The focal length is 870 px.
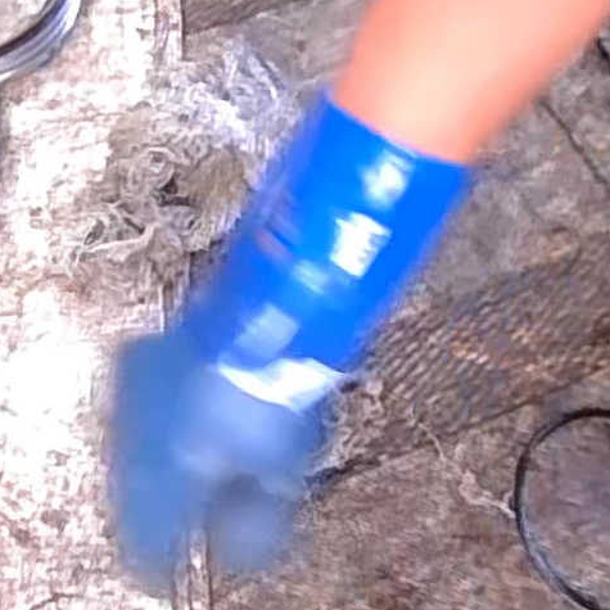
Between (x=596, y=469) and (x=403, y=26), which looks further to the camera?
(x=596, y=469)

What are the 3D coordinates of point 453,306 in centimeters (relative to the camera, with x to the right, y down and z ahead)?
(9.0, -0.1, 55.0)

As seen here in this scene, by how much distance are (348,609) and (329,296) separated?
0.212 metres

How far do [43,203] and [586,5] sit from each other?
359 mm

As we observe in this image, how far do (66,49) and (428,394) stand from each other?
329mm

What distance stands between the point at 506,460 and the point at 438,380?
5.7 centimetres

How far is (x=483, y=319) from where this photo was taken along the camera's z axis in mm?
550

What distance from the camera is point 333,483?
1.676 feet

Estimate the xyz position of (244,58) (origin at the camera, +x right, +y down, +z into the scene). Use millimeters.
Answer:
(-38, -157, 541)

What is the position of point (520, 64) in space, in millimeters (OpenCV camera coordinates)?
(74, -84, 304)

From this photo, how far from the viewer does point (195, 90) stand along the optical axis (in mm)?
515

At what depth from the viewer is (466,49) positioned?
11.77 inches

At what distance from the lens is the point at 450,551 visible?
50.9 centimetres

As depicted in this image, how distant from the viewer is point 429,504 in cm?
51.6

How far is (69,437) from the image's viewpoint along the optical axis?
1.644ft

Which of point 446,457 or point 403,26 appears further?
point 446,457

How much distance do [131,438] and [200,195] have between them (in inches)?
6.44

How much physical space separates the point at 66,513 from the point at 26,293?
131 mm

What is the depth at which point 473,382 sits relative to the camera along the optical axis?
53.6cm

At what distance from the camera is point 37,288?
1.717 ft
